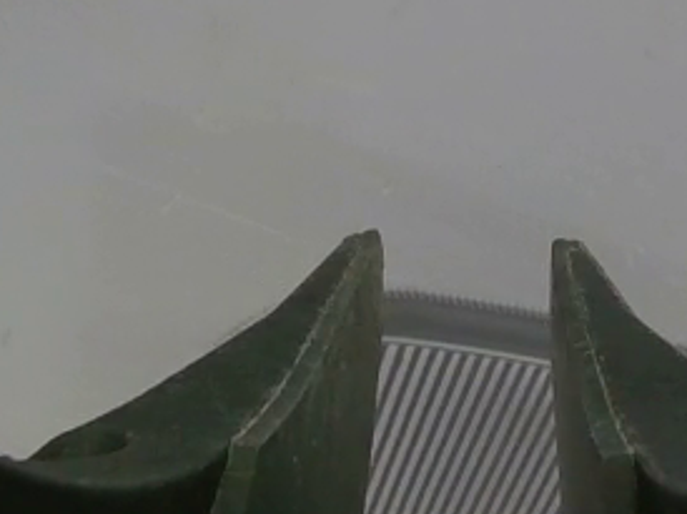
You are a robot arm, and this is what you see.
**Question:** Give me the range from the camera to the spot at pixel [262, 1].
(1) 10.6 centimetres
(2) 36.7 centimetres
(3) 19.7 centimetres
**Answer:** (2)

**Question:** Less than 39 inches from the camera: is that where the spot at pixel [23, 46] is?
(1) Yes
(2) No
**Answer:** (1)

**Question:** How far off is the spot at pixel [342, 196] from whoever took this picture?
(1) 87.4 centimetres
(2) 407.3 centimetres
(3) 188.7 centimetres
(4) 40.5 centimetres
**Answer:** (4)

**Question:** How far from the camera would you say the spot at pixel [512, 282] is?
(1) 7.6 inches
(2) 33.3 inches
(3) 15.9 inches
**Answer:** (3)

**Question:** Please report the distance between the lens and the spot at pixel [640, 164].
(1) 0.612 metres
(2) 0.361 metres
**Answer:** (2)

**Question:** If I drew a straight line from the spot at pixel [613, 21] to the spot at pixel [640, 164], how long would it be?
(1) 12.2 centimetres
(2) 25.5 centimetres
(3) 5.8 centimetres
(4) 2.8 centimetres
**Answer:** (3)

